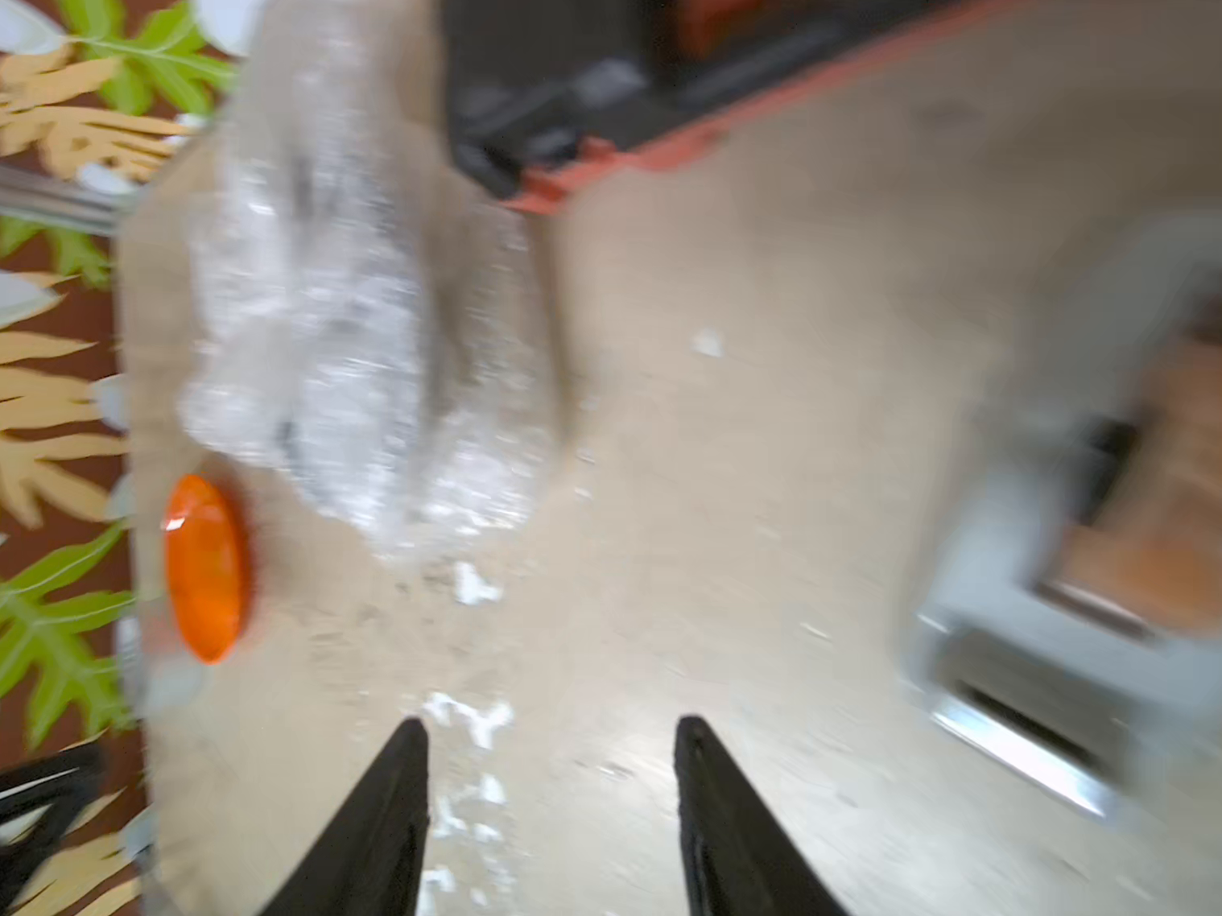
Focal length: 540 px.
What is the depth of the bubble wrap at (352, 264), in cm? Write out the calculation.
True span ≈ 14.0 cm
Edge pixels: (191, 254), (534, 276)
Span in pixels = sqrt((534 - 191)^2 + (276 - 254)^2) = 344 px
Distance from the camera = focal length * true span / span in pixels = 540 * 14.0 / 344 = 22.0 cm
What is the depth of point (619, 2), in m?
0.150
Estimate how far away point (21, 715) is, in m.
0.585
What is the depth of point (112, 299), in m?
0.666
